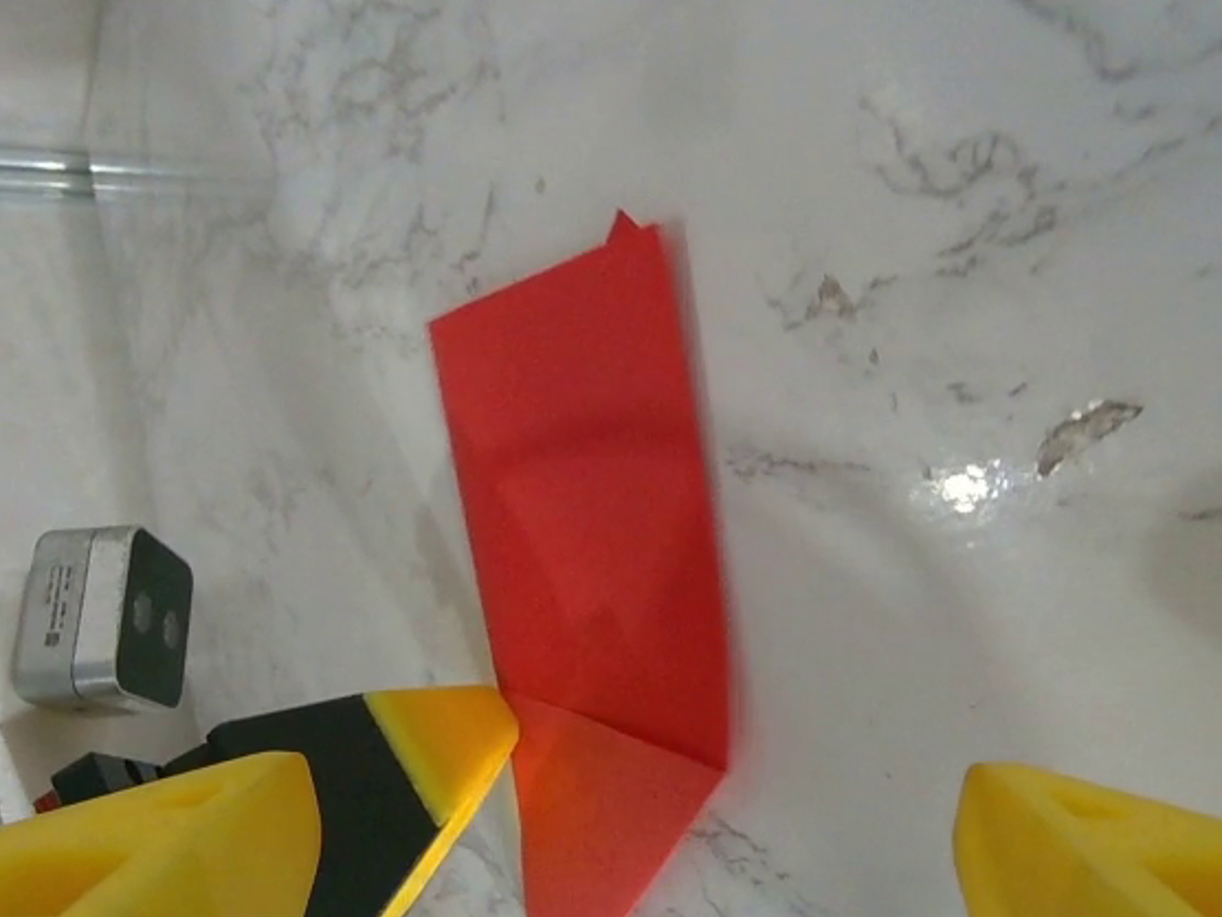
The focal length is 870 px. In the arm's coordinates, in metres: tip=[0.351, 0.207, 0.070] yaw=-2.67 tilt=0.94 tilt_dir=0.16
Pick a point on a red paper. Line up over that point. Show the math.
Red paper: pixel (561, 368)
Going straight down, the gripper lands at: (945, 673)
Gap right in the picture ≈ -0.095 m
Gap up in the picture ≈ 0.040 m
Picture right, in the arm's axes = (cos(yaw), sin(yaw)) = (cos(-2.67), sin(-2.67)) = (-0.891, -0.454)
Picture up, in the arm's axes = (-sin(yaw), cos(yaw)) = (0.454, -0.891)
Move = gap right × picture right + gap up × picture up = -0.095 × (-0.891, -0.454) + 0.040 × (0.454, -0.891) = (0.103, 0.007) m
Target = tip + move = (0.351, 0.207) + (0.103, 0.007) = (0.454, 0.214) m
Distance to move = √(0.103² + 0.007²) = 0.103 m
Lined up already (within 0.02 m)? 0.103 ≥ 0.02, so no
